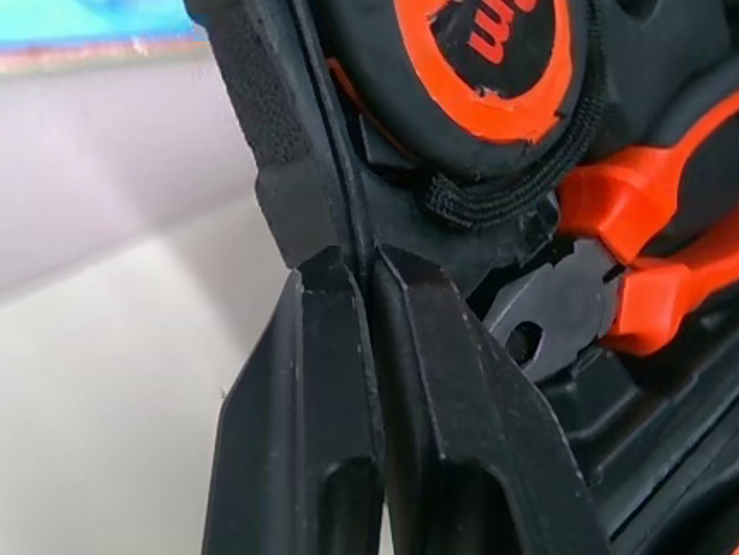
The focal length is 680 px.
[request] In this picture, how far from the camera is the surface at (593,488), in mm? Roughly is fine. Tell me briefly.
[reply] Depth: 137 millimetres.
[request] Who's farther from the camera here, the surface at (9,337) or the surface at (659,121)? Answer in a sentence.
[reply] The surface at (9,337) is deeper.
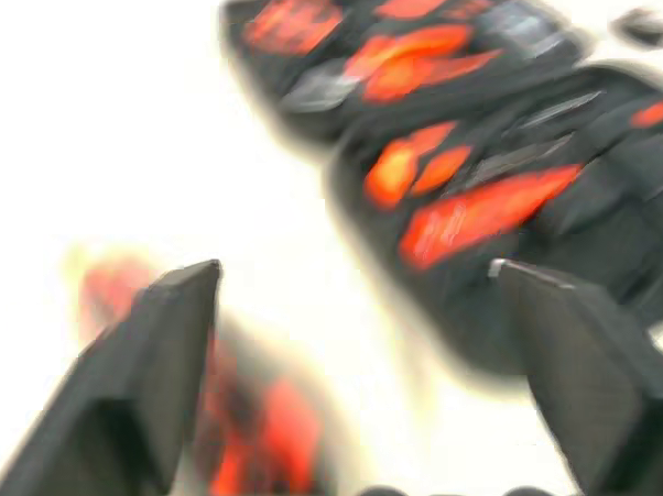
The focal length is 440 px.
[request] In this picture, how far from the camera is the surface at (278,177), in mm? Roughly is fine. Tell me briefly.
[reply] Depth: 207 millimetres.
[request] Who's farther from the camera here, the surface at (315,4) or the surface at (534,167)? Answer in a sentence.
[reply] The surface at (315,4) is deeper.
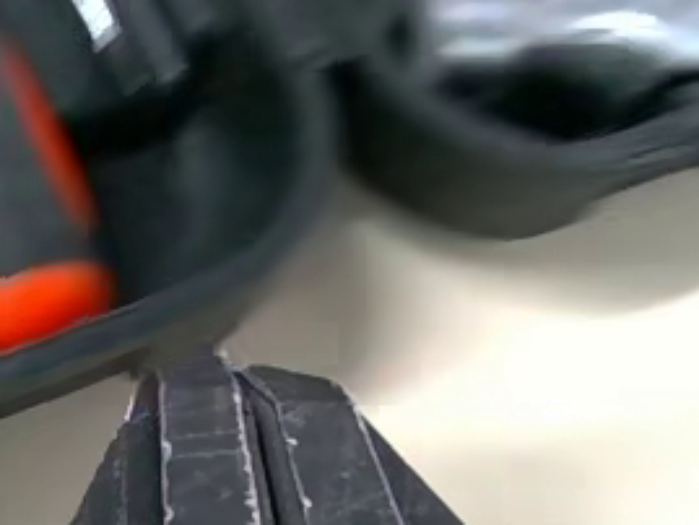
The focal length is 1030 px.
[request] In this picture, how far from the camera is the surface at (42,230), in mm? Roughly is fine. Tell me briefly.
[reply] Depth: 131 millimetres.
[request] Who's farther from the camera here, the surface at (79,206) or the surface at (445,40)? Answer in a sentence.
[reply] The surface at (445,40) is deeper.
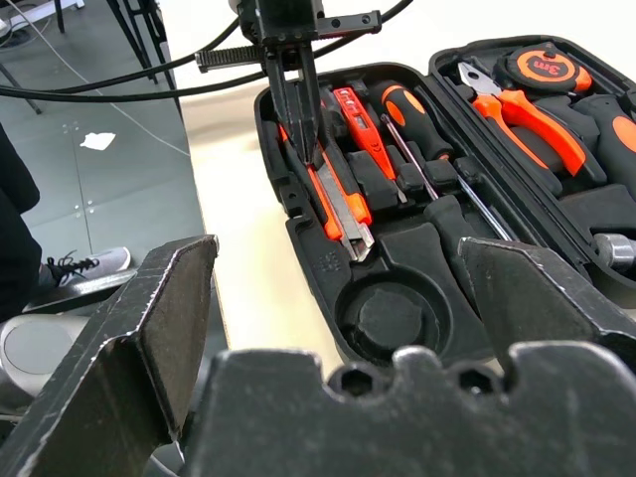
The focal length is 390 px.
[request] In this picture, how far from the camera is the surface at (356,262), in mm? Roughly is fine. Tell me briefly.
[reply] Depth: 223 millimetres.
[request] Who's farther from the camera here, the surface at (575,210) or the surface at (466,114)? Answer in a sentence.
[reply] The surface at (466,114) is deeper.
